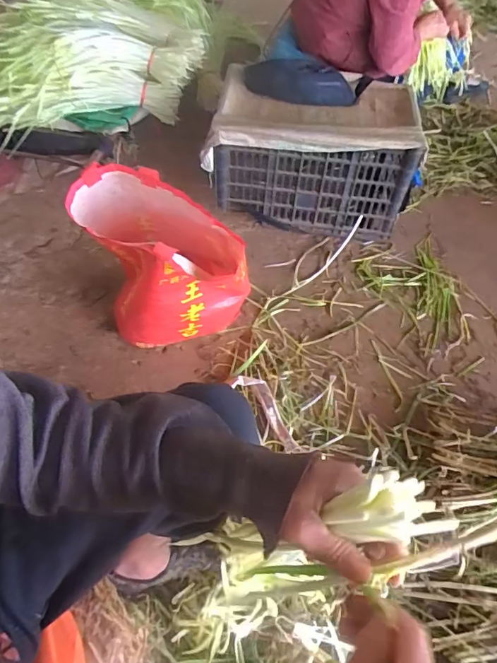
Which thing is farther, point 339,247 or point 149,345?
point 339,247

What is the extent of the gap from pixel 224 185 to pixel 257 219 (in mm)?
140

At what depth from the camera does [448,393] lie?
1.028 metres

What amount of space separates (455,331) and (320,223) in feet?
1.510

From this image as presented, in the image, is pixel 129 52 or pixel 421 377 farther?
pixel 129 52

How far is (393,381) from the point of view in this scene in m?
1.035

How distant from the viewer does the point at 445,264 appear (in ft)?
4.114

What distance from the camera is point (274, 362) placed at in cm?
104.8

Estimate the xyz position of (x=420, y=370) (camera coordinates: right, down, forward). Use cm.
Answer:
(39.3, 8.8, 106.1)

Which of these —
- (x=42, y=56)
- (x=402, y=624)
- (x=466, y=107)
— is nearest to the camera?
(x=402, y=624)

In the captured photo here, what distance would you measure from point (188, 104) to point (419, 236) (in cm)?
96.5

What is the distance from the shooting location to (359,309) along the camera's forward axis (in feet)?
3.832

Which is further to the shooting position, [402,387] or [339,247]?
[339,247]

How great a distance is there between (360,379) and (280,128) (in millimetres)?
615

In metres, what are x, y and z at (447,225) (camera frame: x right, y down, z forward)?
(0.605, -0.321, 1.415)

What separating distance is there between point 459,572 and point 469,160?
1346mm

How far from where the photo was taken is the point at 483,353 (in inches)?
43.76

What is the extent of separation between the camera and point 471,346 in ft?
3.665

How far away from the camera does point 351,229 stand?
1298 mm

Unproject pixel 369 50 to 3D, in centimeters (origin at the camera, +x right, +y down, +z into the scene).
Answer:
(34.5, -80.1, 132.6)

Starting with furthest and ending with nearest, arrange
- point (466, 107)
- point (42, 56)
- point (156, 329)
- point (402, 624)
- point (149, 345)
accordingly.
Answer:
point (466, 107) > point (42, 56) > point (149, 345) > point (156, 329) > point (402, 624)

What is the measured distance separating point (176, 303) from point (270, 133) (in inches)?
19.82

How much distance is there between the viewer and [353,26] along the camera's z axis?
4.302 feet
